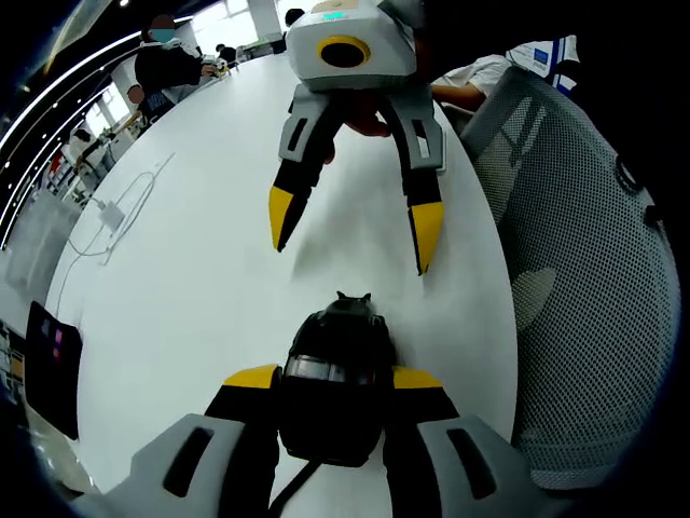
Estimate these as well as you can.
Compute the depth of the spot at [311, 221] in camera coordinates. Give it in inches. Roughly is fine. 9 inches.
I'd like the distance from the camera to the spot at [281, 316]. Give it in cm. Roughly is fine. 18 centimetres.
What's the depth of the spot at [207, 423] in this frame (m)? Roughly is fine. 0.05 metres.
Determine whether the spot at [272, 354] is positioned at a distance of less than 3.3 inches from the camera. No.
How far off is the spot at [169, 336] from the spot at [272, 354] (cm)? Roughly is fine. 12 centimetres.
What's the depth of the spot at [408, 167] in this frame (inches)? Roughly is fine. 5 inches.
